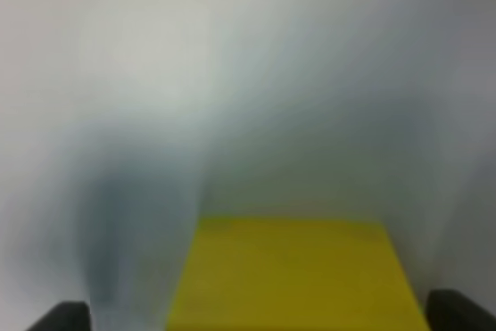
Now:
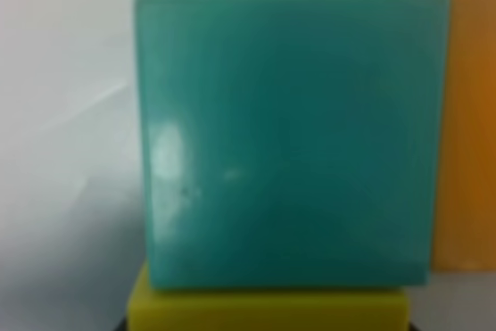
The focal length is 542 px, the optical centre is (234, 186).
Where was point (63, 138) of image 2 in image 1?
out of view
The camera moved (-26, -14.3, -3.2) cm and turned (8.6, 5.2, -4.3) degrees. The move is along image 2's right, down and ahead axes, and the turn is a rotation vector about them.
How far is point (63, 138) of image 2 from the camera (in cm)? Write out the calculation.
Match in image 1: out of view, so can't triangulate
Depth ≈ 13.0 cm
